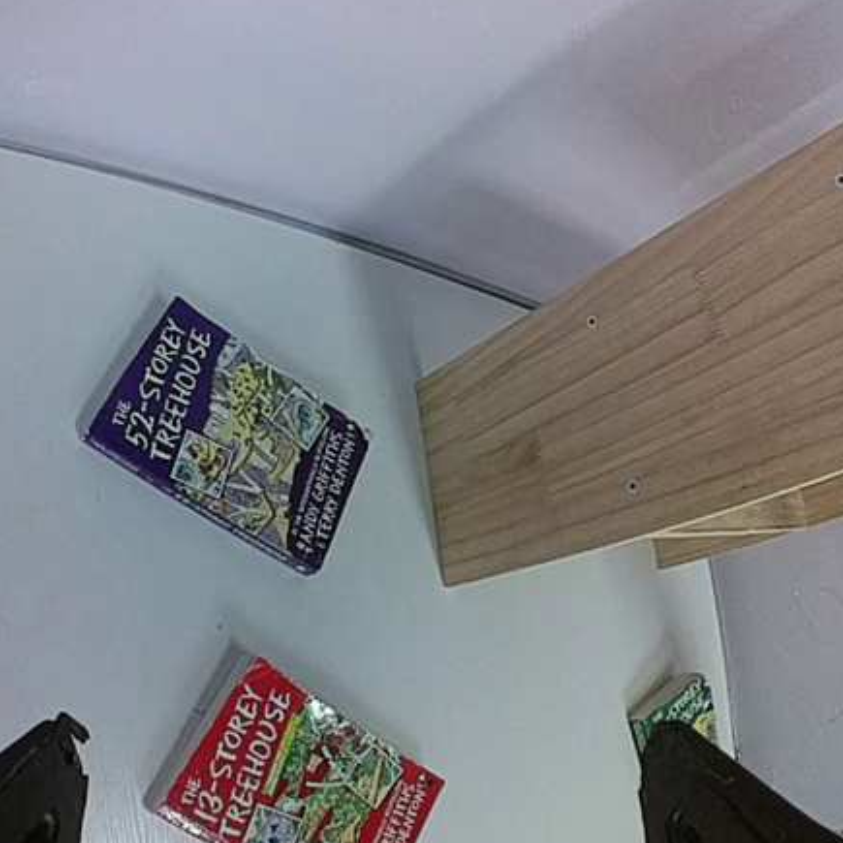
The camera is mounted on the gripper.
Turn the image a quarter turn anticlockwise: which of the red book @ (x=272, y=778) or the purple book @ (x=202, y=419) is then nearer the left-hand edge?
The purple book
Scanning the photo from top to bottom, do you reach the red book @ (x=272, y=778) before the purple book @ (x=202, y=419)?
No
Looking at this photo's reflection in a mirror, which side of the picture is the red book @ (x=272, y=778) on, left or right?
Right
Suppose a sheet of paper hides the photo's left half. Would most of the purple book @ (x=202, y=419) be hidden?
Yes
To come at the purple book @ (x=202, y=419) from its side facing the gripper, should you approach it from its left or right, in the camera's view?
Right
